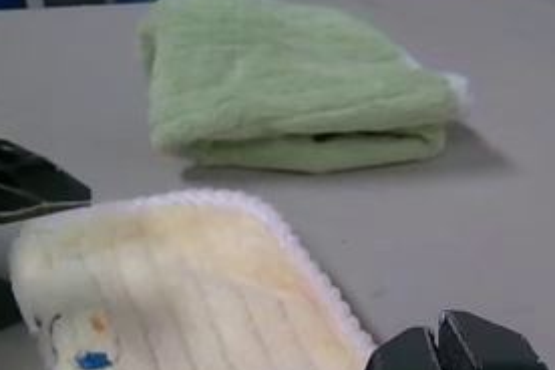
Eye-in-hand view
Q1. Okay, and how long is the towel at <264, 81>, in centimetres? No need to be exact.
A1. 17 centimetres end to end.

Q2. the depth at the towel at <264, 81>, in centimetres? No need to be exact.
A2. 39 centimetres, roughly.

